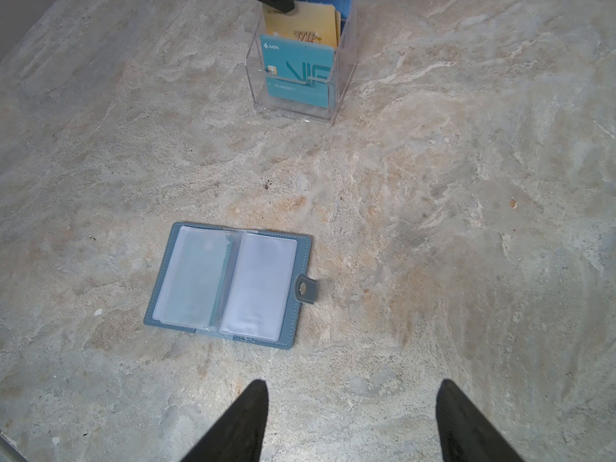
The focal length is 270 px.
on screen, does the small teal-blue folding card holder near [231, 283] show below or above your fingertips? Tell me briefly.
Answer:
In the 2D image, the small teal-blue folding card holder near [231, 283] is above the fingertips.
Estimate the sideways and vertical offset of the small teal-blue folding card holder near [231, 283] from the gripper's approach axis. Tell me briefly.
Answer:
Go 0.113 m to the left and 0.066 m down.
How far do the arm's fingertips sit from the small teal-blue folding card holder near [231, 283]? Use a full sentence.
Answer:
Measured at the fingertips, my distance to the small teal-blue folding card holder near [231, 283] is 0.208 m.
